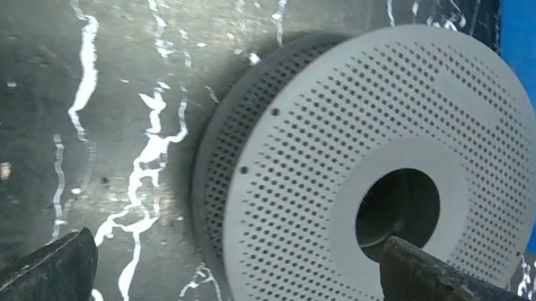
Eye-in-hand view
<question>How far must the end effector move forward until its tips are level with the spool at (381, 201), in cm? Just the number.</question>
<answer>11.4</answer>
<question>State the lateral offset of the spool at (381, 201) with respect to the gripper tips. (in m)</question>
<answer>0.094 right</answer>
